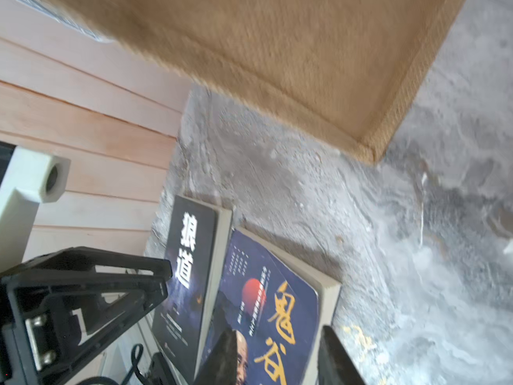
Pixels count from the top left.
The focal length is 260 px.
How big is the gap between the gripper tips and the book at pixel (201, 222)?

roughly 290 mm

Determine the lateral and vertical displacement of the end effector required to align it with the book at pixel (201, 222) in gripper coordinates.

left by 111 mm and down by 108 mm

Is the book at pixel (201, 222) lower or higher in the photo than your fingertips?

higher

